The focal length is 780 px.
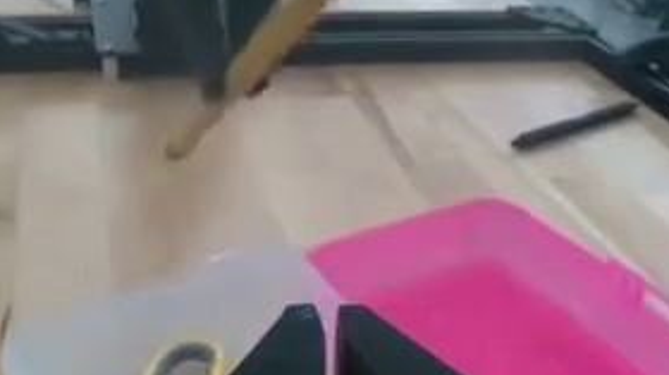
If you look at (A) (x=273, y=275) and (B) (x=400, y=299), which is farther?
(B) (x=400, y=299)

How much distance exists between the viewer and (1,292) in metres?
0.36

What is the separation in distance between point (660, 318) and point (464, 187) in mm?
161

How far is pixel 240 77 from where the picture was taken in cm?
19.3

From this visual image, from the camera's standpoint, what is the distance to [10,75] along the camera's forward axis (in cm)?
56.3

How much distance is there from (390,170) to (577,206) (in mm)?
116

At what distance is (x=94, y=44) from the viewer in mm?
577

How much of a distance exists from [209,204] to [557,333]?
20.0 centimetres

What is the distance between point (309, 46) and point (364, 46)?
0.157ft

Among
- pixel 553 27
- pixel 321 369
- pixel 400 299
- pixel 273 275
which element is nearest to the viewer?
pixel 321 369

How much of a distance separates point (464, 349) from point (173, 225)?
169mm

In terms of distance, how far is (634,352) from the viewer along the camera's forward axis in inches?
14.50

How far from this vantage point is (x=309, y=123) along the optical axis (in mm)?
552

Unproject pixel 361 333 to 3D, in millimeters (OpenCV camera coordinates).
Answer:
(3, 17, 92)

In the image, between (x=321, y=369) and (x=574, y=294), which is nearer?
(x=321, y=369)

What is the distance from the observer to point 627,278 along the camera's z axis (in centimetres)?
37.6

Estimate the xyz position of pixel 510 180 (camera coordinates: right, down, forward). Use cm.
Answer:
(11.1, -0.4, 51.2)

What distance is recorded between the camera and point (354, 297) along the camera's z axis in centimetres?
38.0

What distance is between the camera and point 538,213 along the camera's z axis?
480mm

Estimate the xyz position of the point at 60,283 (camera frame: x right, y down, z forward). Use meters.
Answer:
(-0.134, 0.047, 0.368)

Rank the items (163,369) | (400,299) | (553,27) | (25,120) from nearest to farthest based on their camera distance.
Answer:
1. (163,369)
2. (400,299)
3. (25,120)
4. (553,27)

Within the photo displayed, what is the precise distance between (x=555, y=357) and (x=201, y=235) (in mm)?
188

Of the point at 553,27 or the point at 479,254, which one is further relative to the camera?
the point at 553,27
